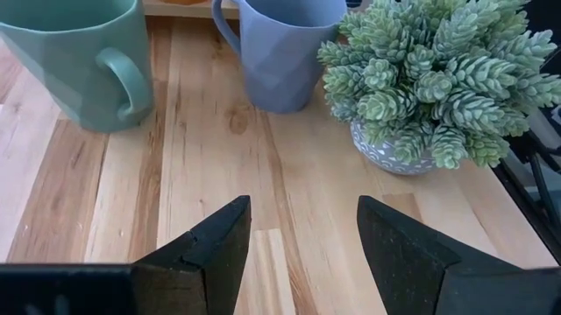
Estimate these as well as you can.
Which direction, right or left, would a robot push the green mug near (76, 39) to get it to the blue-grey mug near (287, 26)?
Right.
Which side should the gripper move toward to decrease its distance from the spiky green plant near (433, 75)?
Right.
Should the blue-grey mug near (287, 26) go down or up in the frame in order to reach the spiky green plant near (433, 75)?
Down.
